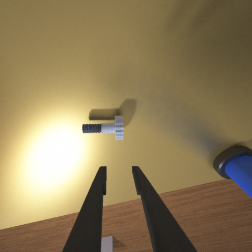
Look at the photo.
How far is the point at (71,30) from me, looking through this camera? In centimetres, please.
about 19.2 centimetres
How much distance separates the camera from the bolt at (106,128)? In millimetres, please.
about 238 millimetres
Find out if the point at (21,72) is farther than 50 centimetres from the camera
nope
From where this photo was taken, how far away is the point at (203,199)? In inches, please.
about 72.6 inches
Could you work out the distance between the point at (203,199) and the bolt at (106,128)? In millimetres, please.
about 2153 millimetres
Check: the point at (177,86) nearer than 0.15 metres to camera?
nope
